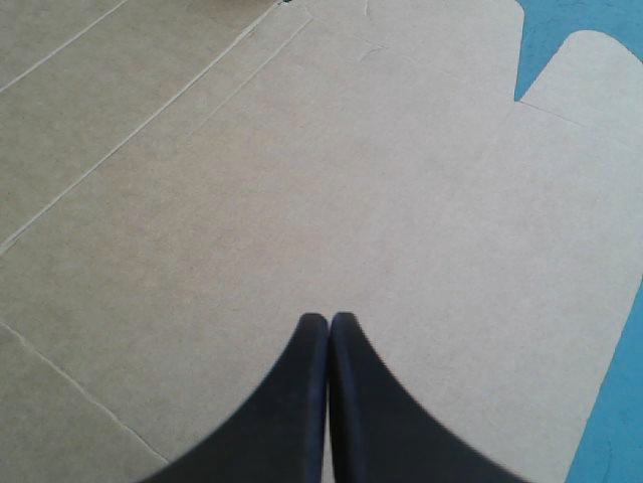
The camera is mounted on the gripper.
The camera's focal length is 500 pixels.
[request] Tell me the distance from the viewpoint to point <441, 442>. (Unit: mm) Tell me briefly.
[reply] Approximately 69 millimetres.
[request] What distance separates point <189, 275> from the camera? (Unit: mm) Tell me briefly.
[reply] Approximately 258 millimetres.
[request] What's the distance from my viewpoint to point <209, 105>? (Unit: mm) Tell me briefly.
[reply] 316 millimetres, roughly.
